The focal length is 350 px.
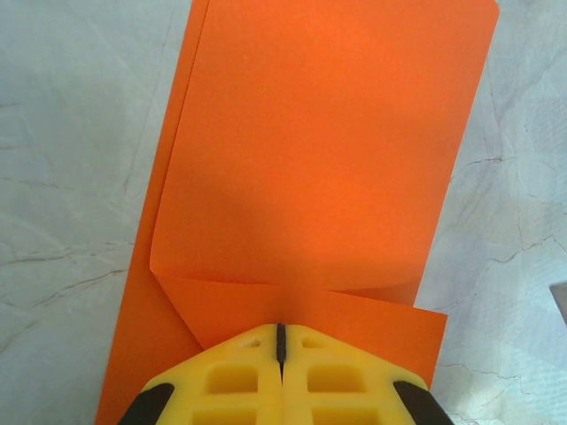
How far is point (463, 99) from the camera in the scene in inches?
4.83

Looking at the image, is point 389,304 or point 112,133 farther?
point 389,304

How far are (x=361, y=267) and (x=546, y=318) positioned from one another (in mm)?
177

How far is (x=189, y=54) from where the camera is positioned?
0.226ft

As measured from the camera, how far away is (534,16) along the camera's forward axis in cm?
13.9

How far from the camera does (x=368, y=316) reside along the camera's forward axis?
115 millimetres

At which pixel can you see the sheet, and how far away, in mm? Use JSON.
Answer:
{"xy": [319, 158], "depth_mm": 93}

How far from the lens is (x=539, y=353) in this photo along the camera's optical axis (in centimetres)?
21.6

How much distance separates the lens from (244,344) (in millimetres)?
78

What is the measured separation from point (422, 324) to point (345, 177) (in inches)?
2.92

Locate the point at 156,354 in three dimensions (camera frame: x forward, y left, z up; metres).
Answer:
(0.077, 0.027, -0.031)

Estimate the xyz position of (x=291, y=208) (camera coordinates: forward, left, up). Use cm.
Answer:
(9.1, -0.3, 0.1)

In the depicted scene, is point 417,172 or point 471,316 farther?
point 471,316

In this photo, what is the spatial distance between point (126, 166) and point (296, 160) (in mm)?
41

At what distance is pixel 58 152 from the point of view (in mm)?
60

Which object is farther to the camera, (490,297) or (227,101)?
(490,297)

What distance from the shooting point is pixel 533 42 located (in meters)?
0.142
